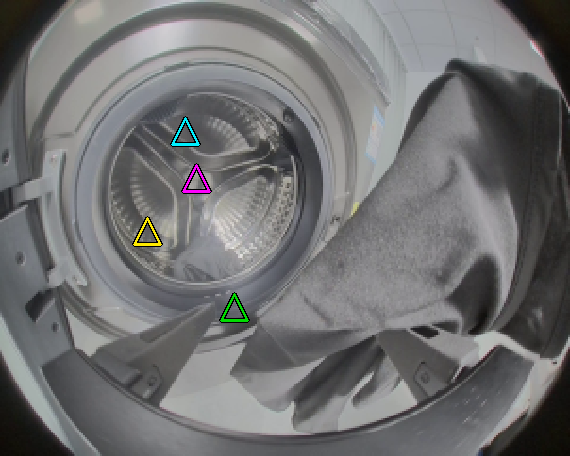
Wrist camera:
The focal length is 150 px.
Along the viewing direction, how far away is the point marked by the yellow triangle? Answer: 318 millimeters
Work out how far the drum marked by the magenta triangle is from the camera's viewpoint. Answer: 350 millimeters
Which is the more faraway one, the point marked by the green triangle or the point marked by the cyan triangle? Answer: the point marked by the cyan triangle
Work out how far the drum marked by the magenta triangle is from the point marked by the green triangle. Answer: 315 millimeters
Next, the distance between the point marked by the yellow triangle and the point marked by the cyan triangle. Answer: 267 millimeters
